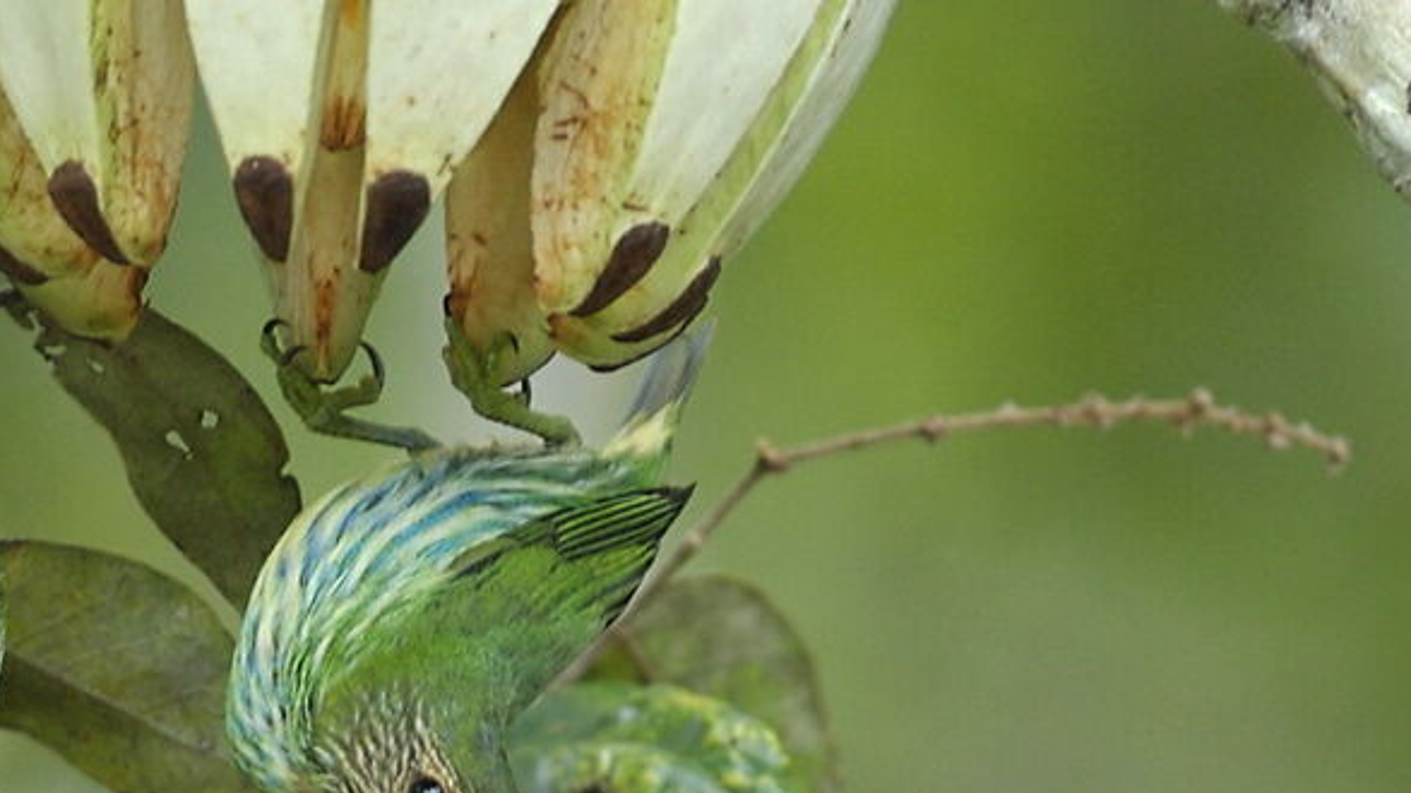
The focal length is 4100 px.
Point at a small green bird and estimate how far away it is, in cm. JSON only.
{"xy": [445, 640], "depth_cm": 41.1}
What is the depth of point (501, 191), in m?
0.383
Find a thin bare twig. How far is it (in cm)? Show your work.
Position in the image: (1005, 419)
Opposite edges: (676, 537), (1342, 438)
Size in pixels = √((1342 - 676)² + (537 - 438)²) = 673 px
Physical size ≈ 7.4 cm
Depth = focal length · physical size / size in pixels = 4100 · 7.4 / 673 = 45.1 cm
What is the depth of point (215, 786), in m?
0.422
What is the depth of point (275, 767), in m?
0.409
